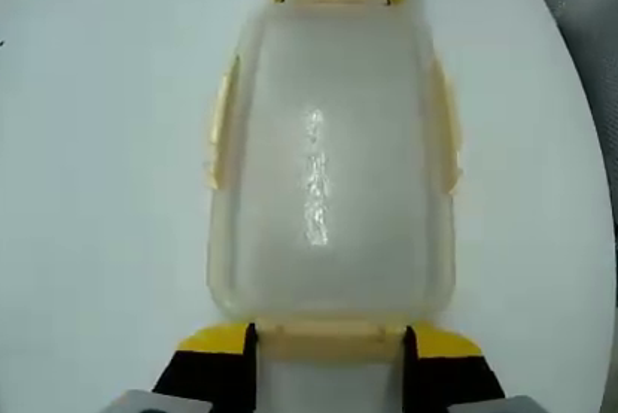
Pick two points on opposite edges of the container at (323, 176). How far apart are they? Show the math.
Physical size: about 12.0 cm
Edges: (214, 160), (458, 169)
Apparent size = sqrt((458 - 214)^2 + (169 - 160)^2) = 244 px
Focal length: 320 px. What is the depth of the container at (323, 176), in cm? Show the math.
Distance = focal length * physical size / apparent size = 320 * 12.0 / 244 = 15.7 cm
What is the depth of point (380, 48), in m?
0.168
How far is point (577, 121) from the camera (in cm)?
15.9
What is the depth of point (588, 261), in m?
0.134
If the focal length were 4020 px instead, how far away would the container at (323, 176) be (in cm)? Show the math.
Distance = focal length * physical size / apparent size = 4020 * 12.0 / 244 = 197.7 cm
